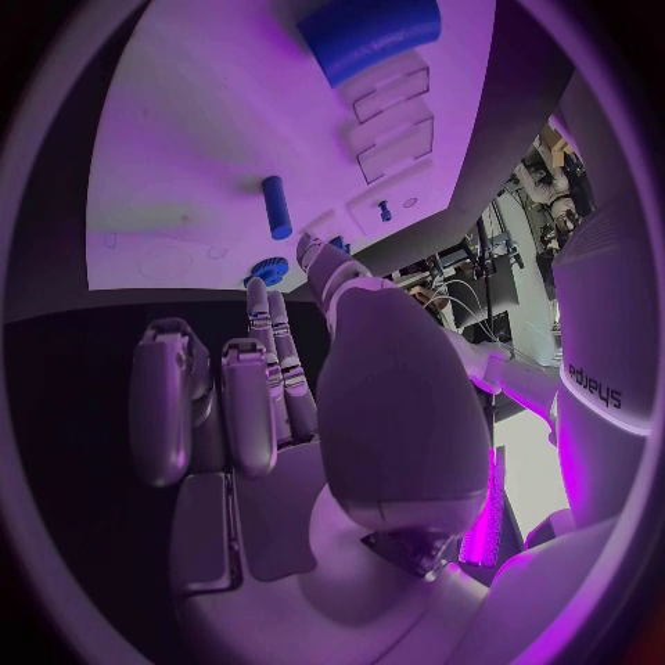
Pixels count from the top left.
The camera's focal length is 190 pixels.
Which one's further back, point (335,234) or point (353,248)?
Answer: point (353,248)
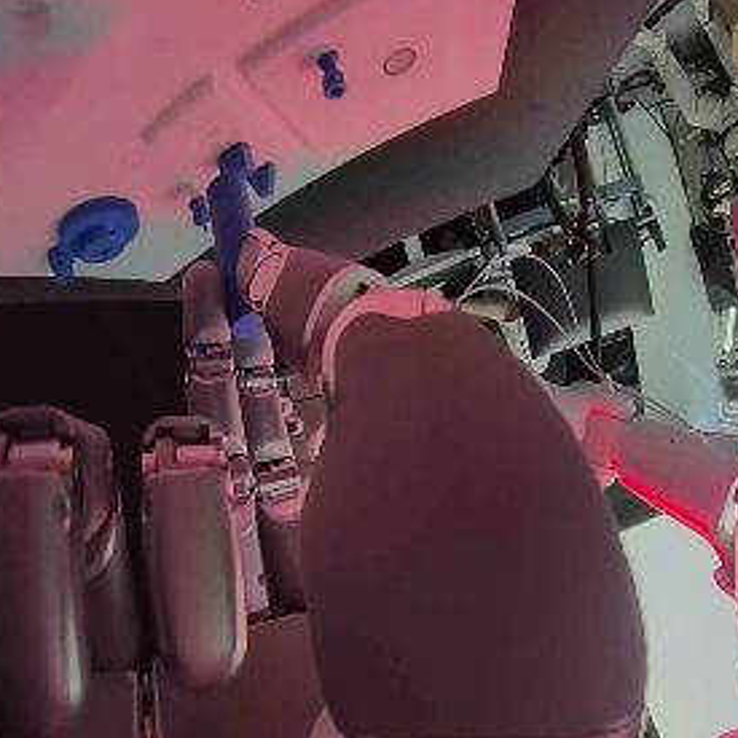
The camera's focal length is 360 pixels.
Which one's further back, point (425,135) or point (377,213)?
Answer: point (377,213)
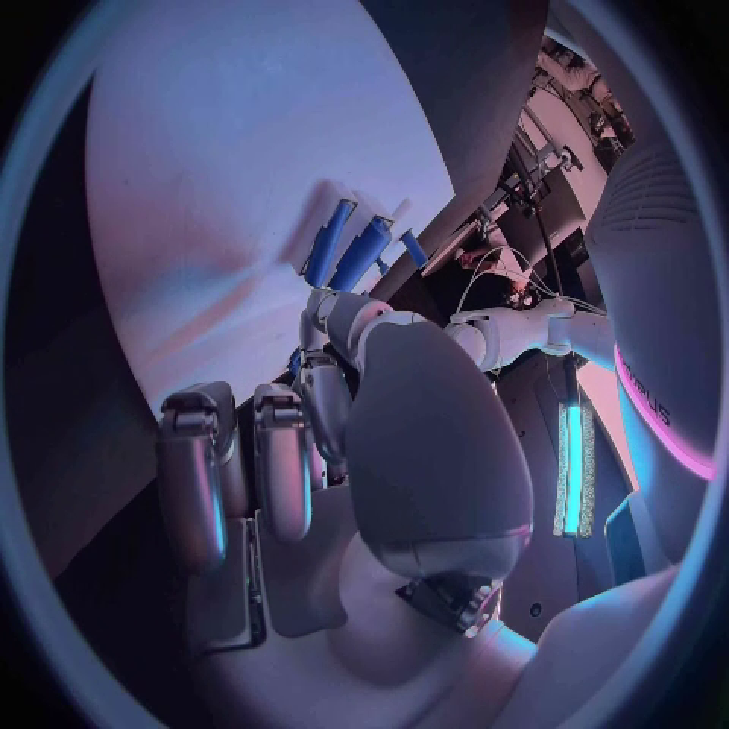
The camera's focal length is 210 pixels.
Which one's further back, point (266,163) or point (342,198)?
Answer: point (342,198)
